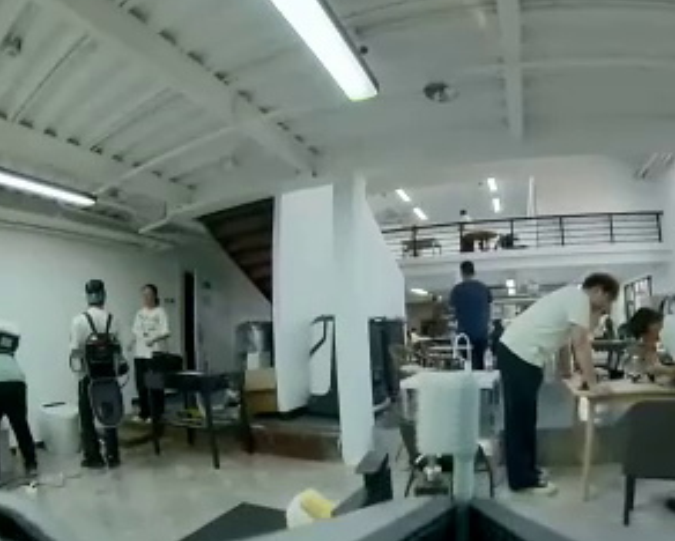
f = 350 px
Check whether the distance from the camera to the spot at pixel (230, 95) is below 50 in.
no

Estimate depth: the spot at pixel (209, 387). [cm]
317 cm.

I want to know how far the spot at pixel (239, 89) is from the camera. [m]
About 2.40 m.

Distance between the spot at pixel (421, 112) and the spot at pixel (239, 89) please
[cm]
About 129 cm, straight-line.

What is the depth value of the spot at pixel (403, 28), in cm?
180 cm.

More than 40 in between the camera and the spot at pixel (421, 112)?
yes

